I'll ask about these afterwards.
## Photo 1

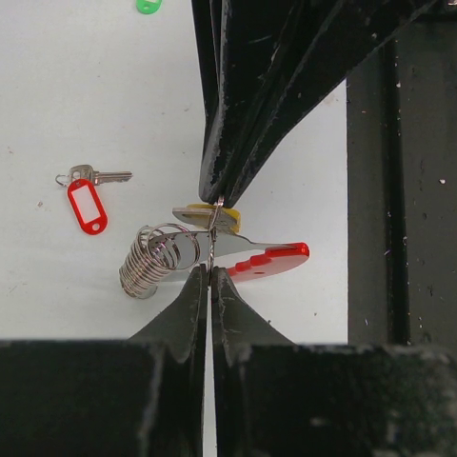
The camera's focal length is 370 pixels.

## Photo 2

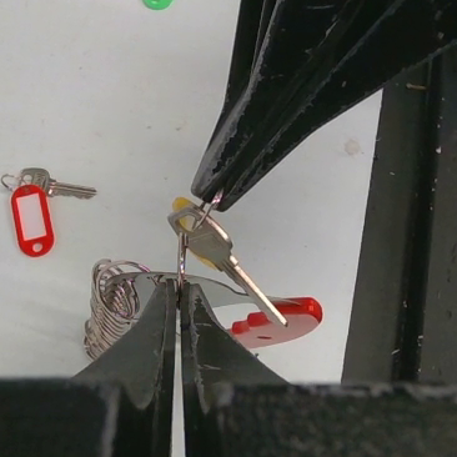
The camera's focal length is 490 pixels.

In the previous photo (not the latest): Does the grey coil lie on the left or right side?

left

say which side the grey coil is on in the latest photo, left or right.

left

